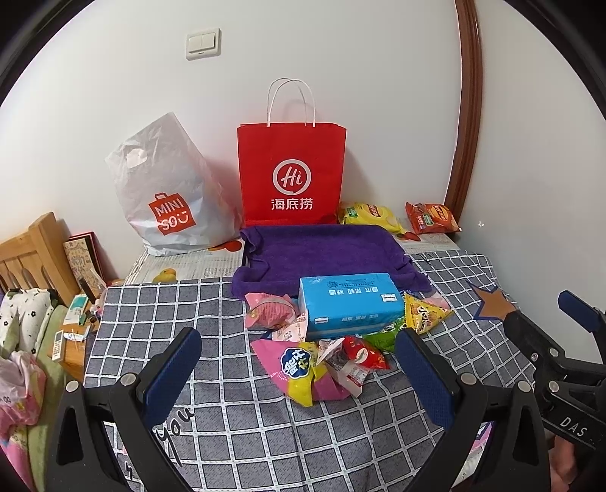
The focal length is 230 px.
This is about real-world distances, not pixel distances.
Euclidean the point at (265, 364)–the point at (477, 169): 82.3 cm
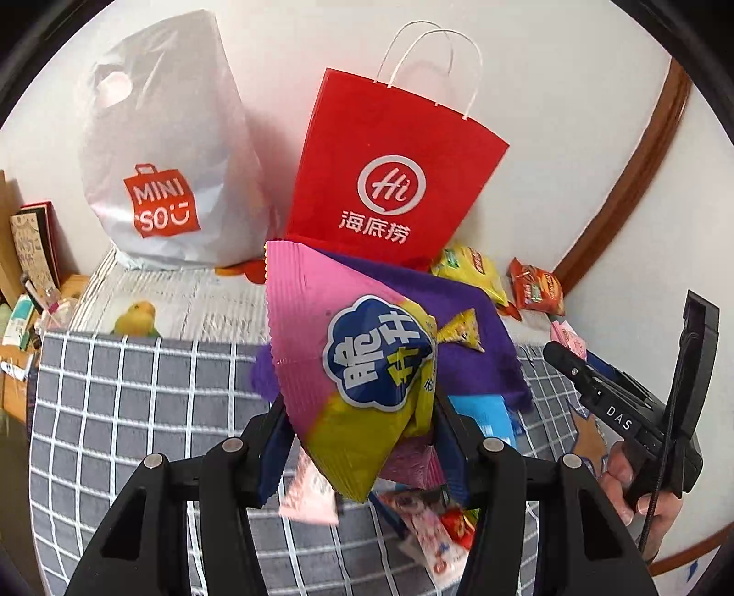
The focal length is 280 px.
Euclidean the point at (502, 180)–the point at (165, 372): 59.8 cm
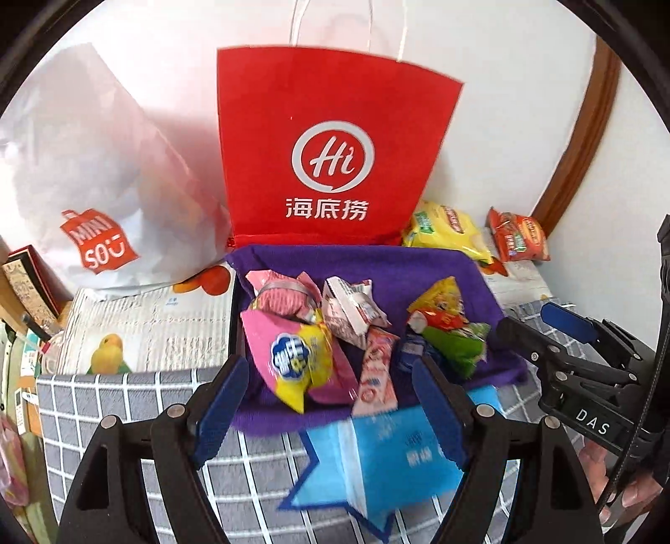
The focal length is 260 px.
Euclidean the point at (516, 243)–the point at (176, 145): 62.7 cm
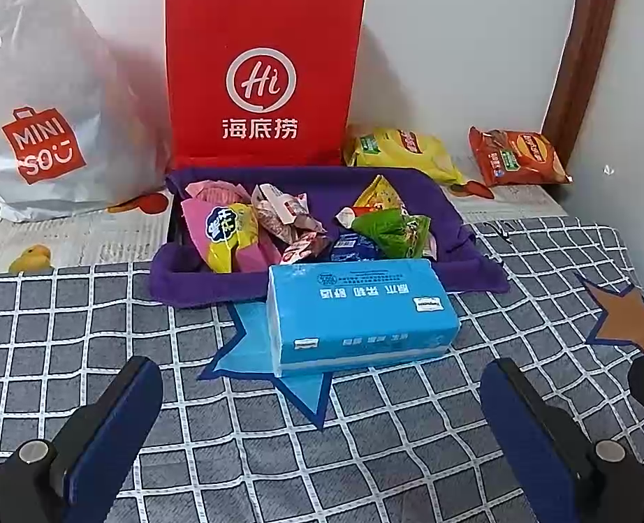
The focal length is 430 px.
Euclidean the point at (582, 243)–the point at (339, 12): 47.8 cm
